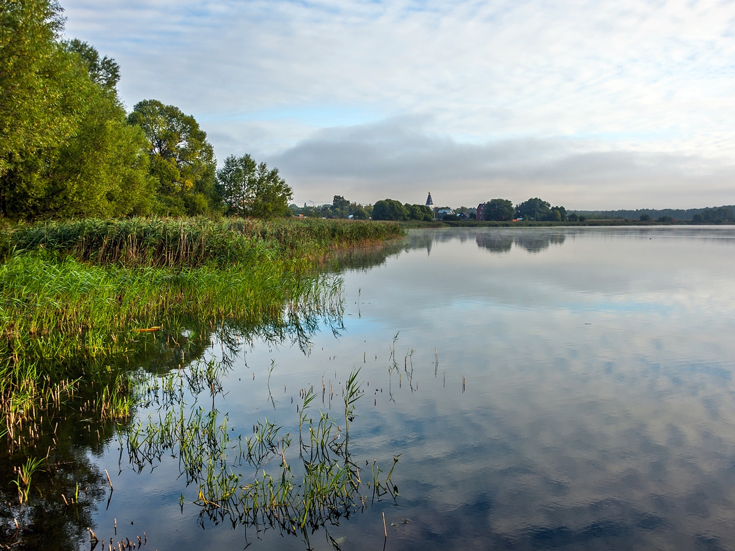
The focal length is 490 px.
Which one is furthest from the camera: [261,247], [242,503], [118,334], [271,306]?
[261,247]

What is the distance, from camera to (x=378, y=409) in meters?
6.50

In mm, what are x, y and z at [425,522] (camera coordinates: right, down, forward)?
(474, 2018, 4018)

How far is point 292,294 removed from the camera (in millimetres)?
14087

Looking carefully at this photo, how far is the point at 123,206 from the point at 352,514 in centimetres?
3483

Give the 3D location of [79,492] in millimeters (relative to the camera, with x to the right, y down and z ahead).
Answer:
(-2557, 1934, 4511)

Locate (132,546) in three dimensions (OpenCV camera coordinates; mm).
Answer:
(-1773, 2057, 3825)

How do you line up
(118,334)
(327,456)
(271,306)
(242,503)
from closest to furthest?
(242,503)
(327,456)
(118,334)
(271,306)

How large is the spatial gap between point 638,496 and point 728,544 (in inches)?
29.3

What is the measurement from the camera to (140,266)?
14134 millimetres

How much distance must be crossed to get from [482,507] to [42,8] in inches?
927

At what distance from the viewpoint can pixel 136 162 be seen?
1582 inches

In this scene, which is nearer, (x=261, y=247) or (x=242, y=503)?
(x=242, y=503)

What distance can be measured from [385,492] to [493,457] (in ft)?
4.25

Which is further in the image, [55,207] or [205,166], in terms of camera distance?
[205,166]

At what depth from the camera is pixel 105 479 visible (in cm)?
476

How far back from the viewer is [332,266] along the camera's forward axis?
23921 mm

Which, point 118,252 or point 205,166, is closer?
point 118,252

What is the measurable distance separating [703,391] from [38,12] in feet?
78.8

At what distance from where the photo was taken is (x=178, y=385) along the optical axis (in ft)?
24.4

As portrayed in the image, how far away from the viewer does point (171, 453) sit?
5.31 metres

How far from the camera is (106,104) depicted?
31260mm

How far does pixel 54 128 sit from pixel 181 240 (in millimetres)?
8759
